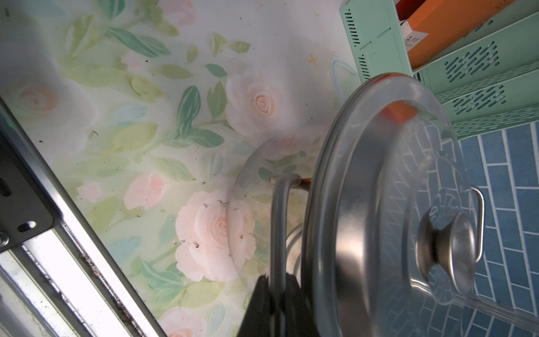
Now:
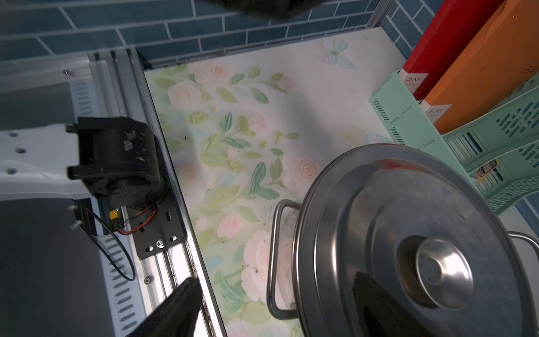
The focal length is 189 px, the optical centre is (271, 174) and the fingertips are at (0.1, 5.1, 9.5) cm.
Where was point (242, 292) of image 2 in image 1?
[179, 275]
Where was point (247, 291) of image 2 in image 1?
[185, 272]
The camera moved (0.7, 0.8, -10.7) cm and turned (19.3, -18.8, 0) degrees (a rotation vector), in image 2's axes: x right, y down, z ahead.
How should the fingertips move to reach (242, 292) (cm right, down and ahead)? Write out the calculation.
Same point in image 1: (179, 275)
Lens distortion: small
Corrected for the turn = (179, 275) rotated by (-19.3, 18.8, 0) degrees = (233, 359)
Parallax in y = 359 - 292 = 67 px
Pixels from centre = 359 - 174 = 185 px
Depth = (focal length × move down - pixels from centre × move ahead) / parallax = (189 × 0.8 - 185 × (-10.7)) / 67 = (151.2 - (-1979.5)) / 67 = 2130.7 / 67 = 31.8 cm
Right of the camera ≈ -4.9 cm
Down from the camera ≈ 18.5 cm
From the fingertips = (right, down, depth) - fingertips = (-4.9, 18.5, 31.8) - (0.1, 5.1, 9.5) = (-5.0, 13.4, 22.3) cm
Would the fingertips close on that exact spot? no
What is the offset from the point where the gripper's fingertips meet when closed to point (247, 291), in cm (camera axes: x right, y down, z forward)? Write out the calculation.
Same point in image 1: (185, 272)
Lens distortion: small
Corrected for the turn = (185, 272) rotated by (-19.3, 18.8, 0) degrees = (240, 357)
Parallax in y = 357 - 291 = 66 px
Pixels from centre = 357 - 174 = 183 px
Depth = (focal length × move down - pixels from centre × move ahead) / parallax = (189 × 0.8 - 183 × (-10.7)) / 66 = (151.2 - (-1958.1)) / 66 = 2109.3 / 66 = 32.0 cm
Right of the camera ≈ -4.2 cm
Down from the camera ≈ 18.4 cm
From the fingertips = (right, down, depth) - fingertips = (-4.2, 18.4, 32.0) - (0.1, 5.1, 9.5) = (-4.3, 13.3, 22.5) cm
Would the fingertips close on that exact spot? no
